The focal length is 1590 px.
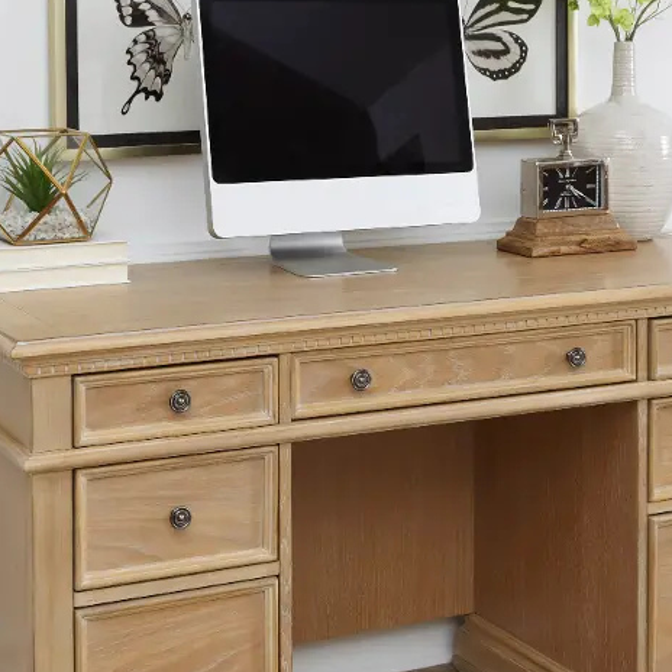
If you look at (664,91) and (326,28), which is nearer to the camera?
(326,28)

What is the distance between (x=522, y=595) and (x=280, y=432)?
2.70ft

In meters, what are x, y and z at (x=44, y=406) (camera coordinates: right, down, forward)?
(-0.36, 0.09, 1.96)

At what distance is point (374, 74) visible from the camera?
250 centimetres

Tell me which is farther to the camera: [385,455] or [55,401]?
[385,455]

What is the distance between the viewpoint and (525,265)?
253 cm

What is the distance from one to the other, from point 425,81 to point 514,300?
0.49 metres

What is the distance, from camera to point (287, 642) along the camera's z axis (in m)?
2.17

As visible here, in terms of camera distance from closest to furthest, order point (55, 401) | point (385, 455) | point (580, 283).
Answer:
point (55, 401) < point (580, 283) < point (385, 455)

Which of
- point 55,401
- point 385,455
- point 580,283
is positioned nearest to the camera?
point 55,401

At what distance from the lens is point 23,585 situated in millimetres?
2045

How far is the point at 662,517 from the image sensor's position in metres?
2.41

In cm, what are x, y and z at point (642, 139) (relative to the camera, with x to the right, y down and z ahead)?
(53, -34, 272)

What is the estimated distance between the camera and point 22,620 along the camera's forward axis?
207 centimetres

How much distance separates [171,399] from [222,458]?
11 cm

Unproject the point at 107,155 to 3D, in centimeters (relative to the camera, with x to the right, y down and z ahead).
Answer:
(-36, -28, 253)

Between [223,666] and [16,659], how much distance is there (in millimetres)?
274

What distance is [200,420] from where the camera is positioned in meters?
2.06

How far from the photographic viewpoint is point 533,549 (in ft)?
8.87

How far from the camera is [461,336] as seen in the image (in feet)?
7.22

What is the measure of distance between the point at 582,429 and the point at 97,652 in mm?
883

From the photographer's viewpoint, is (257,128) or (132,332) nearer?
(132,332)

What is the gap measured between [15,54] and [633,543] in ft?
3.98
